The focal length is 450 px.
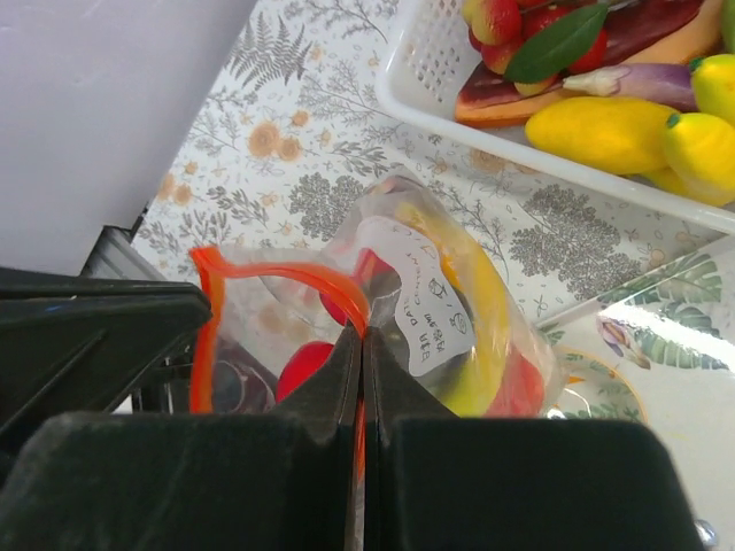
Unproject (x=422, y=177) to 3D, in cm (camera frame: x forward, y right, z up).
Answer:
(47.9, 5.7, 11.0)

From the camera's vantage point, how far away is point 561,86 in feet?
1.28

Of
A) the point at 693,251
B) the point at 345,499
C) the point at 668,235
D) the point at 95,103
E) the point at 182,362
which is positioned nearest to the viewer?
the point at 345,499

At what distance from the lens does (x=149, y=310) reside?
162 millimetres

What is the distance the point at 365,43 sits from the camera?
517 millimetres

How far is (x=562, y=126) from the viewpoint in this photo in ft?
1.17

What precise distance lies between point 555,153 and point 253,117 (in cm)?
37.5

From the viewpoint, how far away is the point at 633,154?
1.071 ft

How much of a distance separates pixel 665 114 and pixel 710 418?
0.802 ft

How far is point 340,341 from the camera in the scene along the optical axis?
0.424ft

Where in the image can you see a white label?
(431, 303)

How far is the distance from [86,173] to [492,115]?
509mm

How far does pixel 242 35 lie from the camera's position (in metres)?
0.59

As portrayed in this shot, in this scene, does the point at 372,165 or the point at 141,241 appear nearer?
the point at 372,165

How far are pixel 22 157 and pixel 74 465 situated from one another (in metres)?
0.63

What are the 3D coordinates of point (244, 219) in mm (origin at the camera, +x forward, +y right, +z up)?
(565, -155, 76)

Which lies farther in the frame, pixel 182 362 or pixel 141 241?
pixel 141 241

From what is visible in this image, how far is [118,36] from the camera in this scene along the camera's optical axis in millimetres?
518
